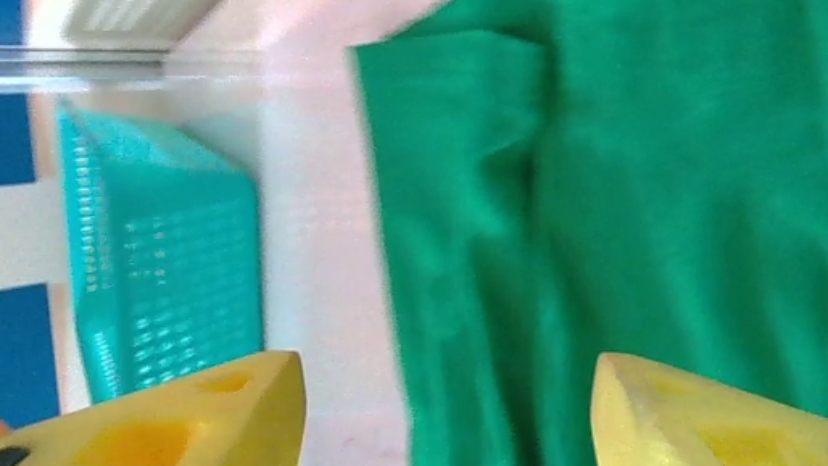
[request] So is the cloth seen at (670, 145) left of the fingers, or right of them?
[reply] Right.
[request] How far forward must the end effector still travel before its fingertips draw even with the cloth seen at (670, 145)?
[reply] 0.081 m.
